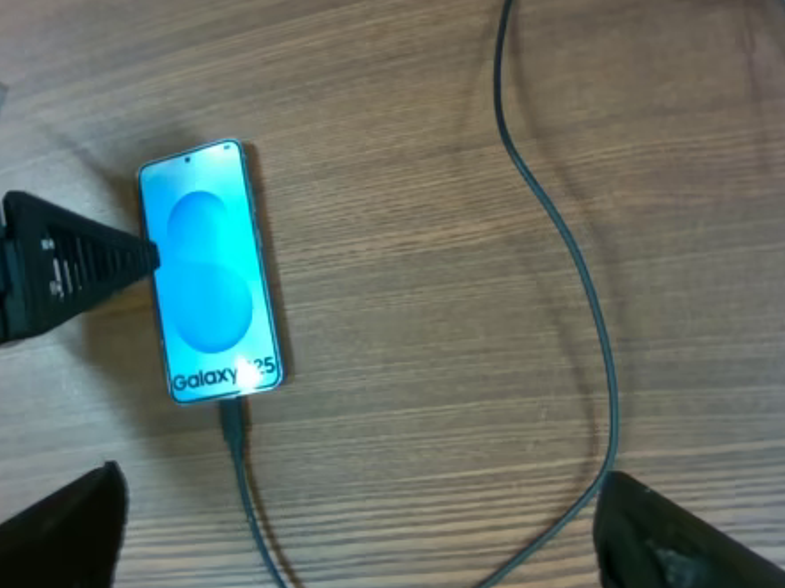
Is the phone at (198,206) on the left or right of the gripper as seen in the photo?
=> left
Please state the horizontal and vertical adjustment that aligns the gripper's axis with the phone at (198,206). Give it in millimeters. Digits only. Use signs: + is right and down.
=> [-96, 26]
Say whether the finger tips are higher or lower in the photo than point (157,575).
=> higher
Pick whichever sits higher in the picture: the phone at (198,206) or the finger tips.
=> the phone at (198,206)
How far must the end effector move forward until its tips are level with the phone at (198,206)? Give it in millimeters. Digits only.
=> 253
